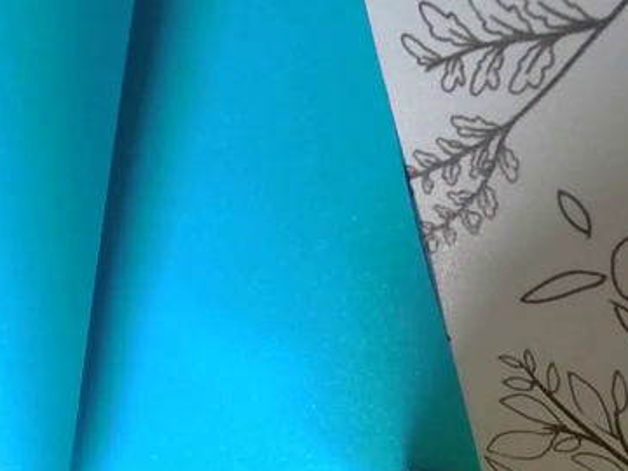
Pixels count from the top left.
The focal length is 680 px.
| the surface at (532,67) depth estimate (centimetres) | 5.8 |
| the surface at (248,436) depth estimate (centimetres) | 10.8 |
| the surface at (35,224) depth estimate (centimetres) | 9.1 |
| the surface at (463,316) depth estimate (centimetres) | 7.5 |
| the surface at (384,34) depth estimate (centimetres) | 6.6 |
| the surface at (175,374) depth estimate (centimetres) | 11.1 |
